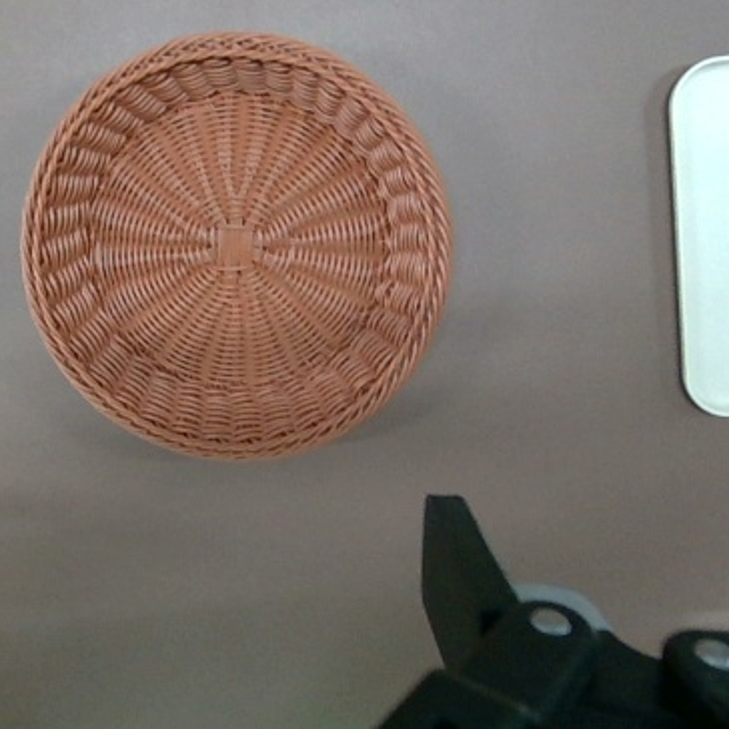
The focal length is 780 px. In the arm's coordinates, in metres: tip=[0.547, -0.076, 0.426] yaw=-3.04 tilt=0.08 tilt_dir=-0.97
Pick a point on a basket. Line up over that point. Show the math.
Basket: pixel (237, 245)
Where the gripper would land: (262, 277)
Error right in the picture ≈ -0.018 m
Error up in the picture ≈ 0.024 m
Picture right, in the arm's axes = (cos(yaw), sin(yaw)) = (cos(-3.04), sin(-3.04)) = (-0.995, -0.101)
Picture up, in the arm's axes = (-sin(yaw), cos(yaw)) = (0.101, -0.995)
Move = error right × picture right + error up × picture up = -0.018 × (-0.995, -0.101) + 0.024 × (0.101, -0.995) = (0.020, -0.022) m
New position = tip + move = (0.547, -0.076) + (0.020, -0.022) = (0.567, -0.098) m
Length of the move = √(0.020² + (-0.022)²) = 0.030 m
Already lined up (within 0.02 m)? 0.030 ≥ 0.02, so no
